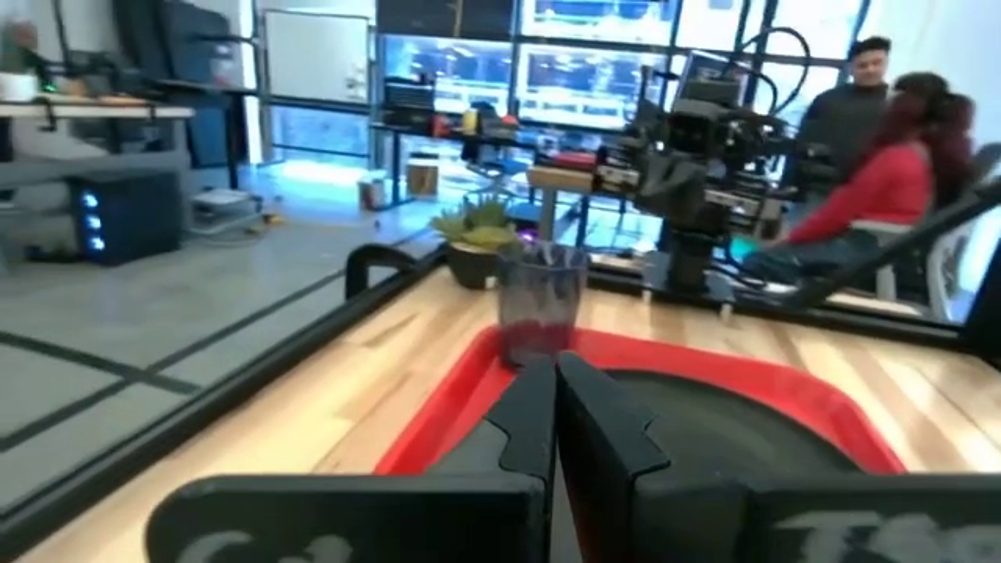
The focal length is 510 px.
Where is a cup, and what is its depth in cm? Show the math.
Pixel: (543, 305)
Edge pixels: (498, 301), (578, 306)
Apparent size = sqrt((578 - 498)^2 + (306 - 301)^2) = 80 px
Physical size ≈ 7.2 cm
Depth = focal length * physical size / apparent size = 510 * 7.2 / 80 = 45.9 cm
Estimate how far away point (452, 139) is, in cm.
383.2
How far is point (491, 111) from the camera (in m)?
3.742
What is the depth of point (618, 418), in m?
0.073
